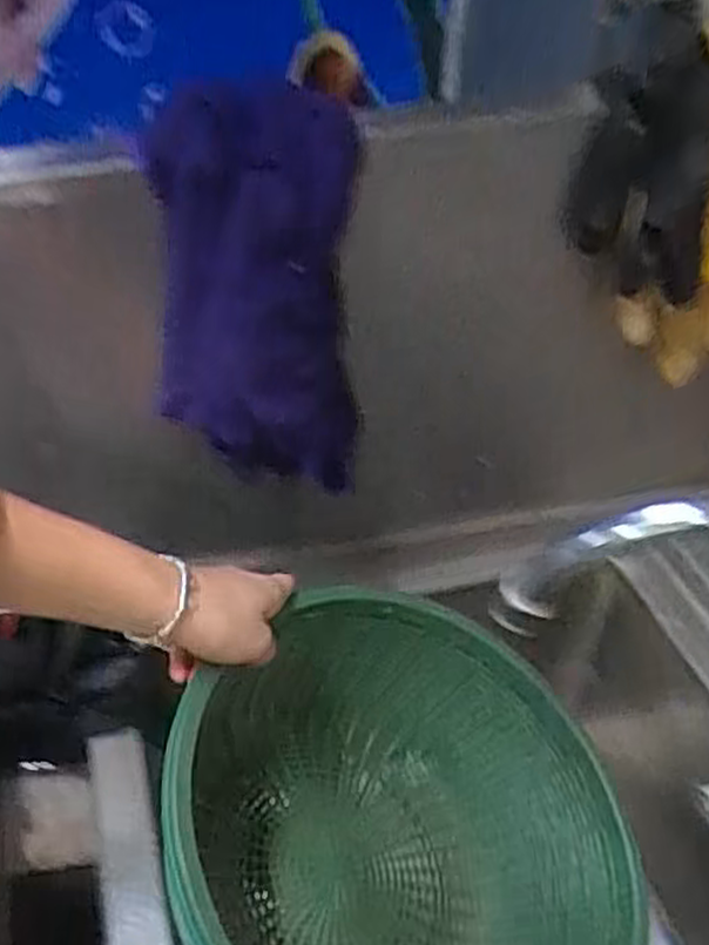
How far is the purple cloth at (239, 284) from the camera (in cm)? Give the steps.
Edges: (254, 79), (248, 470)
Physical span ≈ 21.9 cm
Span in the image = sqrt((254 - 248)^2 + (470 - 79)^2) = 391 px
Focal length ≈ 900 px
Distance from the camera = focal length * physical span / span in the image = 900 * 21.9 / 391 = 50.4 cm
